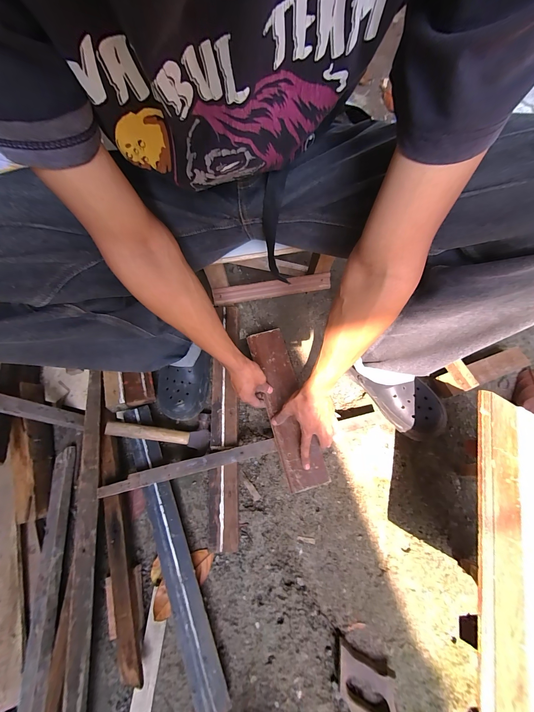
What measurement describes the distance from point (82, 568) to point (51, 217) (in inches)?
22.73

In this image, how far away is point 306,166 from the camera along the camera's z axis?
32.4 centimetres

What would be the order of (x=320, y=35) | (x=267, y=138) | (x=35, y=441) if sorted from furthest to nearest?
1. (x=35, y=441)
2. (x=267, y=138)
3. (x=320, y=35)

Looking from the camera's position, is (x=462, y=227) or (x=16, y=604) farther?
(x=16, y=604)

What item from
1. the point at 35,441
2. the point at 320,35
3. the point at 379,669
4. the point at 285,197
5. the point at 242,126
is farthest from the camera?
the point at 35,441

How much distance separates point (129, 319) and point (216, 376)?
26.4 cm

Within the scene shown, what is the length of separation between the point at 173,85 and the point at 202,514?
2.172ft

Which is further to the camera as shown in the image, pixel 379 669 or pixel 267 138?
pixel 379 669

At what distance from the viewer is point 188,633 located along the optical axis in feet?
1.50

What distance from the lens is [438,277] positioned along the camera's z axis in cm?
30.7

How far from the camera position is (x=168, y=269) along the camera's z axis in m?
0.31

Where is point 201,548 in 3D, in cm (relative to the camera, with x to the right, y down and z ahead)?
(-13.8, 40.3, 54.0)

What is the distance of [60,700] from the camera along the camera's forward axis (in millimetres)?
427

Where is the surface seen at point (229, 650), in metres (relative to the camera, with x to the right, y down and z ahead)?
(-0.072, 0.558, 0.487)

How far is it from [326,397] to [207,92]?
414 millimetres

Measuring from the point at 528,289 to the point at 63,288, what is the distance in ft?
1.56

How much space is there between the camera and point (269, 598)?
0.51 metres

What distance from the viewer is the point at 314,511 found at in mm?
555

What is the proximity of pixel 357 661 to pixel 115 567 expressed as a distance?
47.9 centimetres

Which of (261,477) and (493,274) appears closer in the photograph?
(493,274)

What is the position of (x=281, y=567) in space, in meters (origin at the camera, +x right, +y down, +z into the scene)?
(0.030, 0.440, 0.535)

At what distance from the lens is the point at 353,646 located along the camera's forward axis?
0.48m

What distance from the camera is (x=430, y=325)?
0.38 metres
